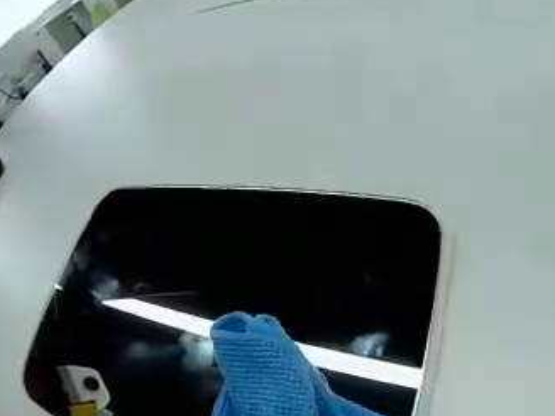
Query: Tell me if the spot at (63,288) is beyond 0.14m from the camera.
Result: Yes
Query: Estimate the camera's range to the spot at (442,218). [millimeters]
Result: 162mm
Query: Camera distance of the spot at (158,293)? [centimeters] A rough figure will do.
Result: 18cm
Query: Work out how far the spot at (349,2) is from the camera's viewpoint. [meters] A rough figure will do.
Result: 0.37m
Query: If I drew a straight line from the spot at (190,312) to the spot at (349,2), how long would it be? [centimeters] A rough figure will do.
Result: 39cm
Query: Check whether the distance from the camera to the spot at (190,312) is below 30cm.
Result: Yes
